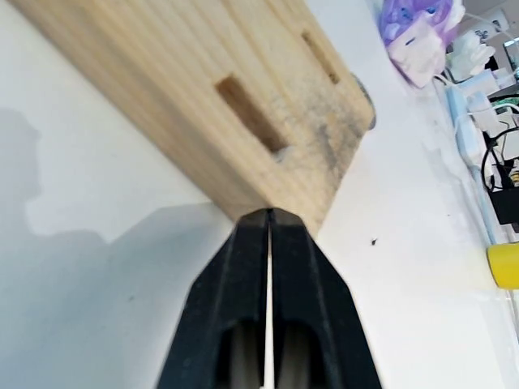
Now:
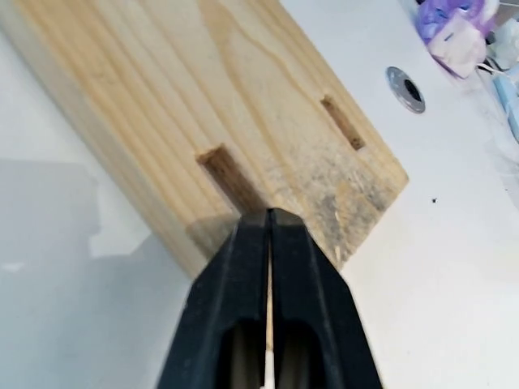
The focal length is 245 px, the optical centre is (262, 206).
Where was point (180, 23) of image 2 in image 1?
out of view
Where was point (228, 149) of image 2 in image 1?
moved
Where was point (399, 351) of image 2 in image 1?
out of view
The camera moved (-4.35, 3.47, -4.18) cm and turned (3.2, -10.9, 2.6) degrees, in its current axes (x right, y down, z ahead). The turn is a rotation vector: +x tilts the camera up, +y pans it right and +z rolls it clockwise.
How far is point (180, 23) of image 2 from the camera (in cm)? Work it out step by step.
Same point in image 1: out of view, so can't triangulate
Depth by eye: about 11.5 cm
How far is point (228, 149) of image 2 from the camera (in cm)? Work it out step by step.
Same point in image 1: it moved, so can't triangulate
Depth by eye: about 10.9 cm
